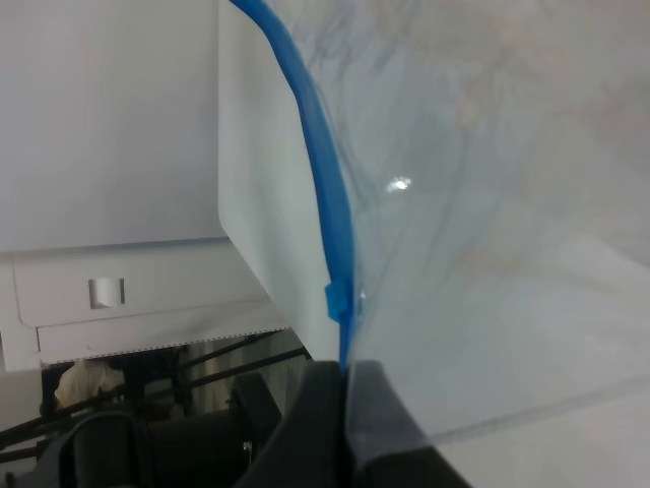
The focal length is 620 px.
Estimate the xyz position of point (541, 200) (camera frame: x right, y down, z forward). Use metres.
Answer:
(0.095, -0.019, 0.274)

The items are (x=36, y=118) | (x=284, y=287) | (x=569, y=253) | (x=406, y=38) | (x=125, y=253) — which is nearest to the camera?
(x=569, y=253)

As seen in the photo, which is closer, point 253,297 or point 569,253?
point 569,253

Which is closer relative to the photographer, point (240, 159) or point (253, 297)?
point (240, 159)

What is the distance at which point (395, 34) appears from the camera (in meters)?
0.36

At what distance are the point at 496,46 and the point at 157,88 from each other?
53.1 centimetres

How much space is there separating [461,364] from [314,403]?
9.21 inches

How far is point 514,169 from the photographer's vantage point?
0.29 meters

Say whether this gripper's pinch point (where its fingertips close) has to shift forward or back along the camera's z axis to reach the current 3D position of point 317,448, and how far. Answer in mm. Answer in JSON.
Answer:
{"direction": "back", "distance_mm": 35}

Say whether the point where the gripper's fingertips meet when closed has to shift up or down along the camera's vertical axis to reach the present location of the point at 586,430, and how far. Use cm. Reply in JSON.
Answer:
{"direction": "down", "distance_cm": 4.8}

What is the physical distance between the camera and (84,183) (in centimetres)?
78.0

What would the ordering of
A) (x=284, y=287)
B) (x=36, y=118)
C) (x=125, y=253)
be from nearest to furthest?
(x=284, y=287), (x=36, y=118), (x=125, y=253)

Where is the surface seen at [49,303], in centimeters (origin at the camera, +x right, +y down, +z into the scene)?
(-54.9, 11.7, 123.3)

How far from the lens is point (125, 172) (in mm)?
785

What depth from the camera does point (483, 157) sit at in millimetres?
304

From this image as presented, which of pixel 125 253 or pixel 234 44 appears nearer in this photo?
pixel 234 44

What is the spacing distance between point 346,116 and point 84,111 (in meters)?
0.44

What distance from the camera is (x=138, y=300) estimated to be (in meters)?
1.29

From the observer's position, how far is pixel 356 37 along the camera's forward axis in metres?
0.40

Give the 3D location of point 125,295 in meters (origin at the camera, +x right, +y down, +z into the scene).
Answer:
(-0.414, 0.104, 1.274)

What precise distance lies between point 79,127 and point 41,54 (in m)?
0.09

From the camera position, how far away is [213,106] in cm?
76.5

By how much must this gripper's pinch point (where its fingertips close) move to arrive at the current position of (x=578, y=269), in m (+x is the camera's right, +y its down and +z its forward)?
(0.102, -0.019, 0.140)

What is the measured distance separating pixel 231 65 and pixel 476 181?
43.6 cm

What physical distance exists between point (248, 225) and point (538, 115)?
0.45 m

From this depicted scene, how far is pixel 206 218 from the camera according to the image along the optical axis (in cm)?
85.5

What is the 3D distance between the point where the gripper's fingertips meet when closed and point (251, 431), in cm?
44.6
